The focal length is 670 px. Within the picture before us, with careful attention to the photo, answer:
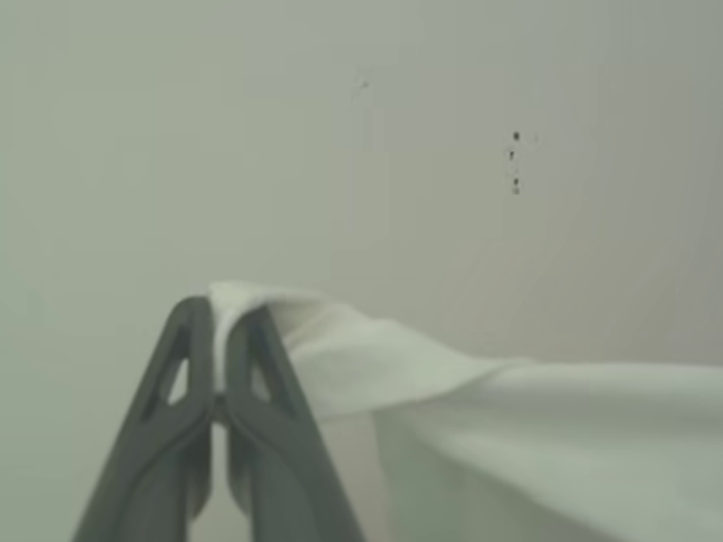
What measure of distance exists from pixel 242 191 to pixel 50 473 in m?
0.198

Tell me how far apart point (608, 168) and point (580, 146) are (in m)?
0.021

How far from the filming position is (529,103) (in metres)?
0.397

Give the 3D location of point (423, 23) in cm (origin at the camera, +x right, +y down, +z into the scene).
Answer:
(3.4, -13.9, 38.3)

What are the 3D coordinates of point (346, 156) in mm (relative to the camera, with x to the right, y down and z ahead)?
(-9, -65, 379)

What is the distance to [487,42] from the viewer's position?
15.36 inches

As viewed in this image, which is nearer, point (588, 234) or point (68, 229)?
point (68, 229)

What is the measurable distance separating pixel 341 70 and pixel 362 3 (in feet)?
0.130

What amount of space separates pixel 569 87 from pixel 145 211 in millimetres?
251

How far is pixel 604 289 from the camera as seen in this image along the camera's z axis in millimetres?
411

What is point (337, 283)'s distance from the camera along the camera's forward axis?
15.10 inches

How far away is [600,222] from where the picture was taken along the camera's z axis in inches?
16.07

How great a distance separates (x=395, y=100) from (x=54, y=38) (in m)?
0.195

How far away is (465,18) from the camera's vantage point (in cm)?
38.7

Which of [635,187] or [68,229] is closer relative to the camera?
[68,229]

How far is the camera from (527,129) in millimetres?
397

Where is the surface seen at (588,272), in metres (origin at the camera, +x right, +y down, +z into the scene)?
(0.128, 0.001, 0.408)

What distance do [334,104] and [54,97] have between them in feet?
0.517

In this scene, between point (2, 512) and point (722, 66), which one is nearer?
point (2, 512)

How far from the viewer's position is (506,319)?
400mm

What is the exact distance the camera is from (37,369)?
1.156 ft
